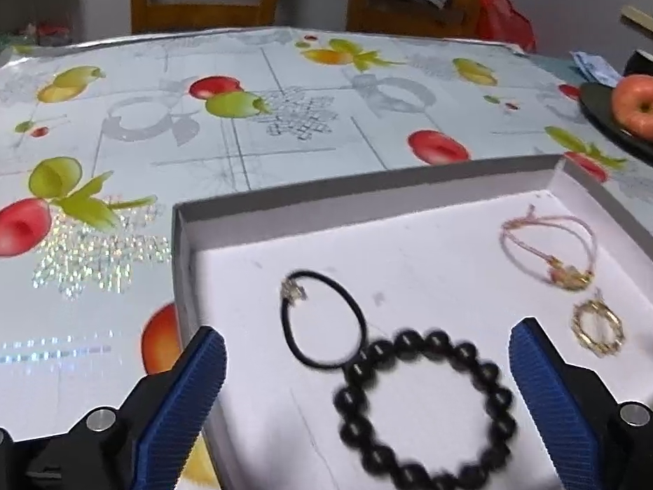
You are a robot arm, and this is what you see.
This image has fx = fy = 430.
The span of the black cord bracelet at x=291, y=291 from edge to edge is 4.3 centimetres.
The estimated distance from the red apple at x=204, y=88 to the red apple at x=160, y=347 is 28.0 centimetres.
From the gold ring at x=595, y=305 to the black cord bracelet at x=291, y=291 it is 19.3 centimetres.
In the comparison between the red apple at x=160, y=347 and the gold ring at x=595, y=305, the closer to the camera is the red apple.
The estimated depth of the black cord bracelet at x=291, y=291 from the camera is 22.2 centimetres.
